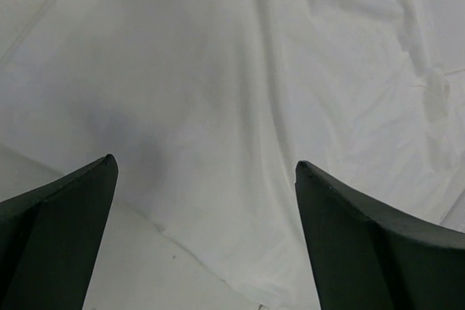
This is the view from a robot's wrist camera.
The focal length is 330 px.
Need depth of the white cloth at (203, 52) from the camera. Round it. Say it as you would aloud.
Twenty-eight centimetres.
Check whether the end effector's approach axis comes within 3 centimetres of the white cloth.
No.
